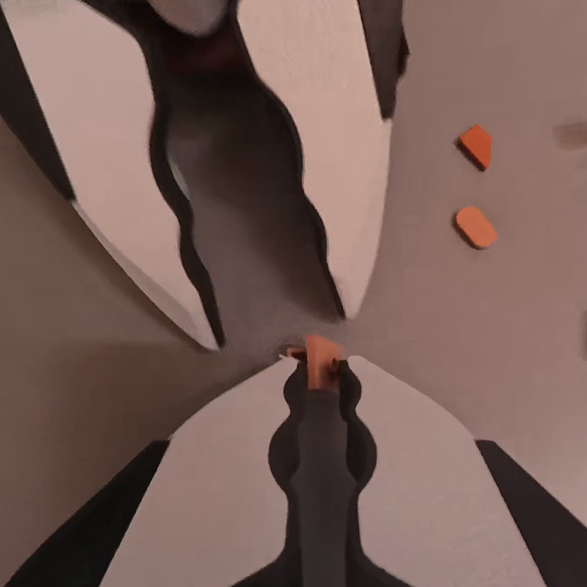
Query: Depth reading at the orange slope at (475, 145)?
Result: About 17.1 centimetres from the camera.
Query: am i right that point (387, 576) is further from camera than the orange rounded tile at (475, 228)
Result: no
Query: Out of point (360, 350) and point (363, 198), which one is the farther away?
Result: Looks like point (360, 350).
